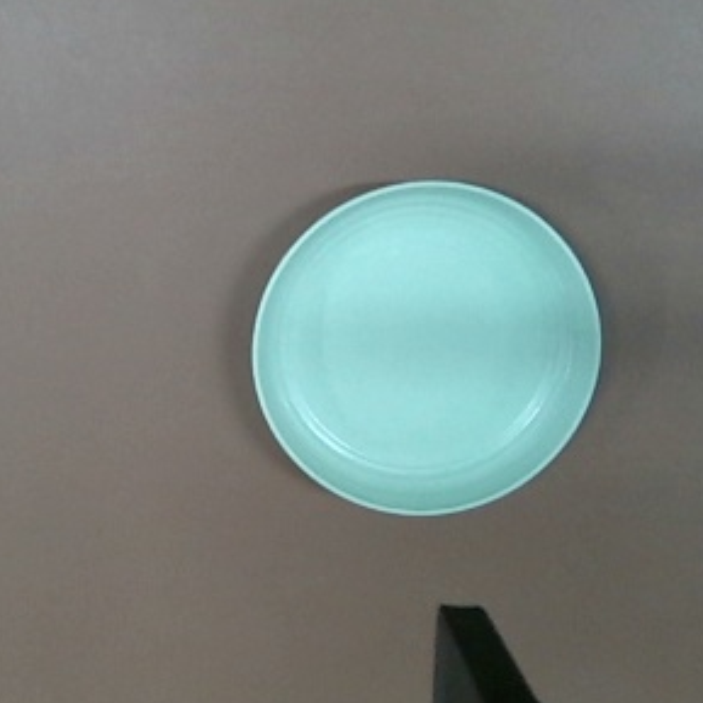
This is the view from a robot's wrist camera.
Planning a pinch grasp on the mint green plate located at column 431, row 322: how wide is it?
Answer:
0.199 m or so.
What's the distance to the mint green plate located at column 431, row 322 from the camera position?
Answer:
Maybe 0.562 m.
